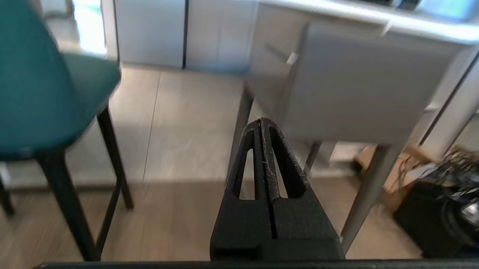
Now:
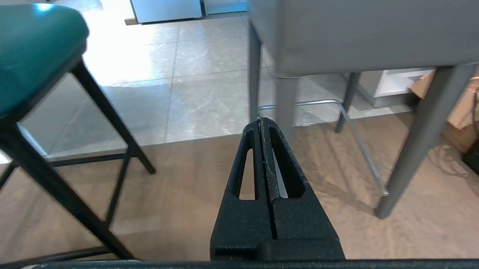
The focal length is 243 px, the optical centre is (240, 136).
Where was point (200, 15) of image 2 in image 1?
[180, 66]
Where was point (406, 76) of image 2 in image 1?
[352, 148]
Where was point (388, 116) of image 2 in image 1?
[339, 178]
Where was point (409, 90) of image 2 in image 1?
[354, 159]
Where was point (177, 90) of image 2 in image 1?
[157, 131]
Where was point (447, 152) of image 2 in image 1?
[383, 211]
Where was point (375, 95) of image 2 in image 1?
[329, 160]
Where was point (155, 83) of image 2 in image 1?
[136, 122]
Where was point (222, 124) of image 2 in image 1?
[200, 169]
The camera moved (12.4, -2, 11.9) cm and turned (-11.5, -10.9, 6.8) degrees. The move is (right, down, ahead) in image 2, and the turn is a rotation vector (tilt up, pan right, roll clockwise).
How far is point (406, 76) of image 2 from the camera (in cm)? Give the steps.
In image 1: (352, 148)
Lens distortion: small
Without the rotation = (352, 148) rotated by (11.5, 10.9, -6.8) degrees = (415, 79)
Shift in x = 415 - 406 = 9 px, too small to triangulate
Depth by eye ≈ 116.1 cm
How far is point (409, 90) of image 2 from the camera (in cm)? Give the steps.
In image 1: (354, 159)
Lens distortion: small
Without the rotation = (354, 159) rotated by (11.5, 10.9, -6.8) degrees = (417, 91)
Shift in x = 417 - 409 = 8 px, too small to triangulate
Depth by eye ≈ 108.9 cm
